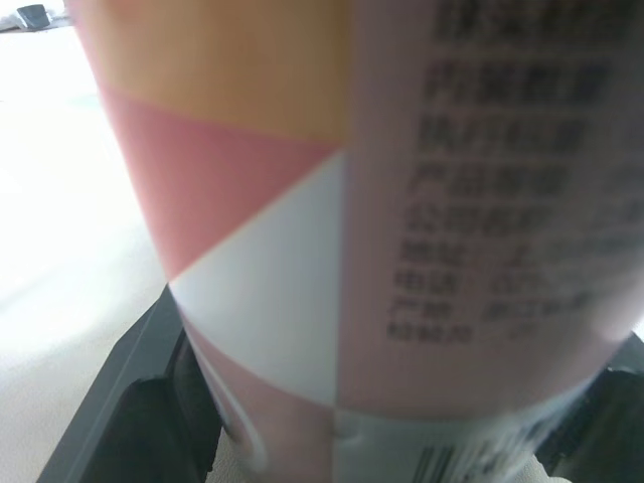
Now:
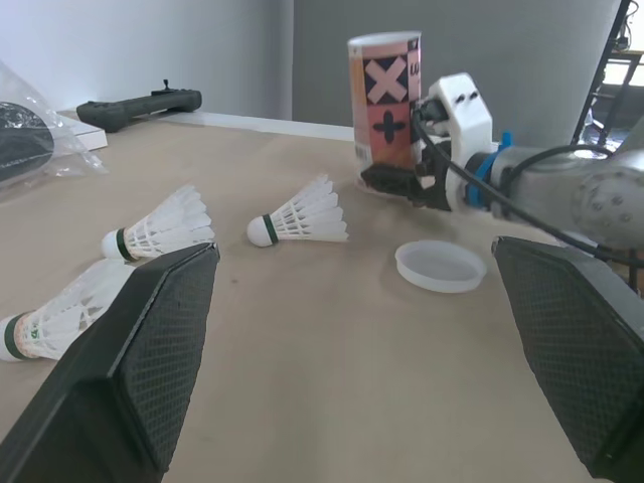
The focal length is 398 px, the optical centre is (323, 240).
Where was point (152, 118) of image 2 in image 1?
out of view
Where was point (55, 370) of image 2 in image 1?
on the gripper
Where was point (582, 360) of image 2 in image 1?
on the gripper
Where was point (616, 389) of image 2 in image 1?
on the gripper
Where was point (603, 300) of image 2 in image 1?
on the gripper
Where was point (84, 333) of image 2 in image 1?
on the gripper
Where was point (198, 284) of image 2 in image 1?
on the gripper
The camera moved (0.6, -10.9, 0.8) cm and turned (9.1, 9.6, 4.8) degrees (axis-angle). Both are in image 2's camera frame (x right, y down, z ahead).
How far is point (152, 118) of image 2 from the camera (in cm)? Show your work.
In image 1: out of view, so can't triangulate
Depth by eye ≈ 71.1 cm
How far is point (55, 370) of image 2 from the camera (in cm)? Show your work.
In image 1: it moves with the camera, so can't triangulate
Depth by eye ≈ 5.7 cm
